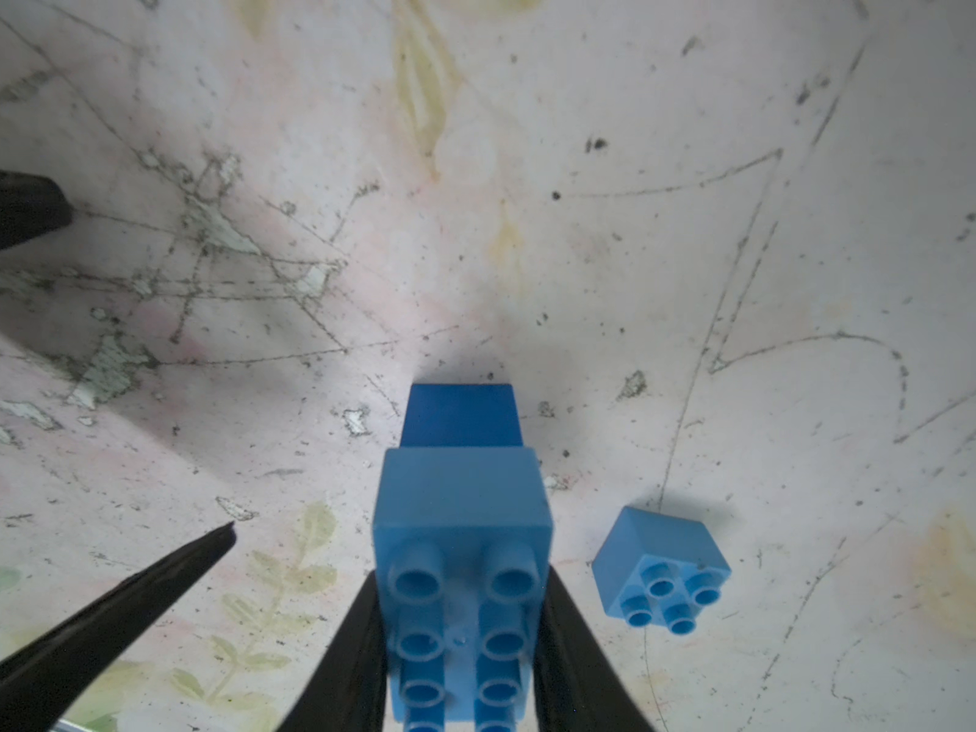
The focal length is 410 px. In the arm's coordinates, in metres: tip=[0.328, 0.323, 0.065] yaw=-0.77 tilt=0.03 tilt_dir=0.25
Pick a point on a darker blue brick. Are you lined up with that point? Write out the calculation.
Darker blue brick: at (460, 415)
Spot straight below the gripper: (456, 593)
Gap right in the image ≈ 0.001 m
Gap up in the image ≈ 0.025 m
Image right, in the arm's axes = (cos(yaw), sin(yaw)) = (cos(-0.77), sin(-0.77)) = (0.718, -0.696)
Image up, in the arm's axes = (-sin(yaw), cos(yaw)) = (0.696, 0.718)
Move = gap right × image right + gap up × image up = 0.001 × (0.718, -0.696) + 0.025 × (0.696, 0.718) = (0.018, 0.017) m
Goal = tip + move = (0.328, 0.323) + (0.018, 0.017) = (0.346, 0.340) m
Length of the move = √(0.018² + 0.017²) = 0.025 m
Lined up (within 0.02 m)? 0.025 ≥ 0.02, so no
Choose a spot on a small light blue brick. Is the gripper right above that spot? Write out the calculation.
Small light blue brick: at (659, 571)
Spot straight below the gripper: (456, 593)
Gap right in the image ≈ 0.067 m
Gap up in the image ≈ -0.029 m (as if seen from straight overhead; perspective puts the point's pixel above the landing spot)
Image right, in the arm's axes = (cos(yaw), sin(yaw)) = (cos(-0.77), sin(-0.77)) = (0.718, -0.696)
Image up, in the arm's axes = (-sin(yaw), cos(yaw)) = (0.696, 0.718)
Move = gap right × image right + gap up × image up = 0.067 × (0.718, -0.696) + (-0.029) × (0.696, 0.718) = (0.028, -0.067) m
Goal = tip + move = (0.328, 0.323) + (0.028, -0.067) = (0.356, 0.256) m
Length of the move = √(0.028² + (-0.067)²) = 0.073 m
Lined up (within 0.02 m)? 0.073 ≥ 0.02, so no
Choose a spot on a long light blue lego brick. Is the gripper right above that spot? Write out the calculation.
Long light blue lego brick: at (463, 507)
Spot straight below the gripper: (456, 593)
Gap right in the image ≈ 0.001 m
Gap up in the image ≈ 0.035 m
Image right, in the arm's axes = (cos(yaw), sin(yaw)) = (cos(-0.77), sin(-0.77)) = (0.718, -0.696)
Image up, in the arm's axes = (-sin(yaw), cos(yaw)) = (0.696, 0.718)
Move = gap right × image right + gap up × image up = 0.001 × (0.718, -0.696) + 0.035 × (0.696, 0.718) = (0.025, 0.024) m
Goal = tip + move = (0.328, 0.323) + (0.025, 0.024) = (0.353, 0.347) m
Length of the move = √(0.025² + 0.024²) = 0.035 m
Lined up (within 0.02 m)? 0.035 ≥ 0.02, so no
